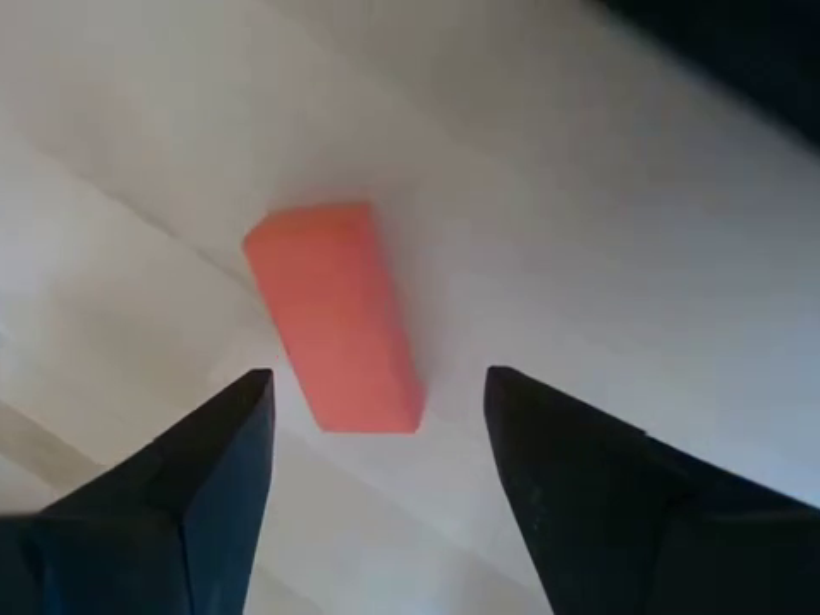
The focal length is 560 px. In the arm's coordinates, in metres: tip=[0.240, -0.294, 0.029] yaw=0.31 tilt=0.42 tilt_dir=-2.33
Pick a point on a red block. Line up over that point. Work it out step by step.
Red block: pixel (337, 316)
Spot straight below the gripper: (425, 309)
Gap right in the picture ~ -0.019 m
Gap up in the picture ~ 0.000 m
Picture right, in the arm's axes = (cos(yaw), sin(yaw)) = (cos(0.31), sin(0.31)) = (0.952, 0.305)
Picture up, in the arm's axes = (-sin(yaw), cos(yaw)) = (-0.305, 0.952)
Move = gap right * picture right + gap up * picture up = -0.019 * (0.952, 0.305) + 0.000 * (-0.305, 0.952) = (-0.018, -0.006) m
New position = tip + move = (0.240, -0.294) + (-0.018, -0.006) = (0.222, -0.300) m
Length of the move = sqrt((-0.018)**2 + (-0.006)**2) = 0.019 m
Lined up before moving (within 0.02 m)? 0.019 < 0.02, so yes
